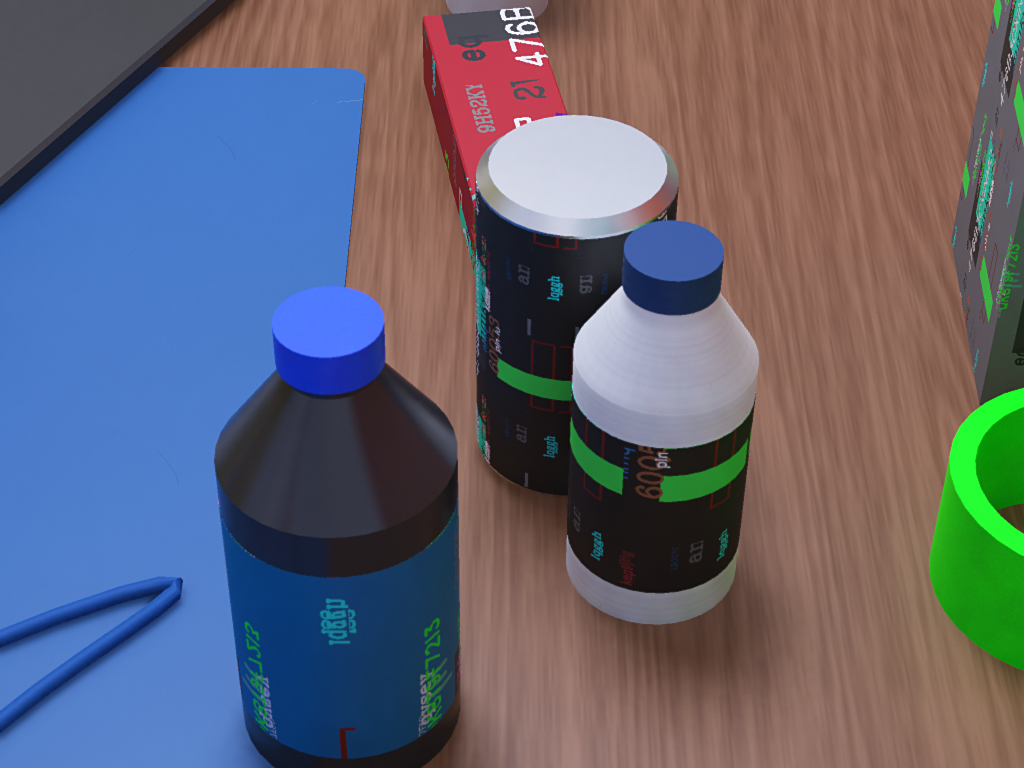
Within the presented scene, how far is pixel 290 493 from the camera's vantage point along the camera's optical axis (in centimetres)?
56.4

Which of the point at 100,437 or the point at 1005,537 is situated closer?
the point at 1005,537

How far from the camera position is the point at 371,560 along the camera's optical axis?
57.2 centimetres

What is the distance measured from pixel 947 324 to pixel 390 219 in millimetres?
228

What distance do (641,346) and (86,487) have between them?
0.727 ft

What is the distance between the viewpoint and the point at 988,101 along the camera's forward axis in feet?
2.558

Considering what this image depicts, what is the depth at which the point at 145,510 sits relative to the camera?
72.5 centimetres

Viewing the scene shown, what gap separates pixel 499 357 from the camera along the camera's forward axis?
27.60 inches

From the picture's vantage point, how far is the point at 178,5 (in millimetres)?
956

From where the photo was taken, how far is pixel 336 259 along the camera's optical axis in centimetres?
83.3

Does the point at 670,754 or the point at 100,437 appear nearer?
the point at 670,754

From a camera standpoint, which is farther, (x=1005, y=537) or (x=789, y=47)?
(x=789, y=47)

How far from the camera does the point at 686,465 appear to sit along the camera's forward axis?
0.643 m

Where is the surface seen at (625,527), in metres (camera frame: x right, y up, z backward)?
(0.036, -0.046, -0.663)

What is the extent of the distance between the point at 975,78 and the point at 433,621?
45.7cm

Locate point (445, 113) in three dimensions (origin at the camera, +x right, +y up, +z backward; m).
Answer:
(-0.028, 0.112, -0.866)

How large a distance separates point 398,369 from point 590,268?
14.4 cm
